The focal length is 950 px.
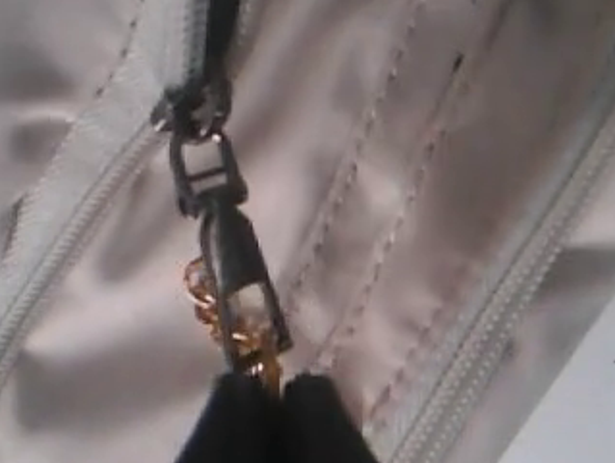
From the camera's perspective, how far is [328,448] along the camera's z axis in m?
0.097

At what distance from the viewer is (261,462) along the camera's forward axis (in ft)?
0.313

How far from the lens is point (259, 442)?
0.099 meters

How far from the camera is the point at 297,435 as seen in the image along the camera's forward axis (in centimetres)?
10.0

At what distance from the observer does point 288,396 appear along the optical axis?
11.0cm

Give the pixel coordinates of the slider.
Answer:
(191,124)
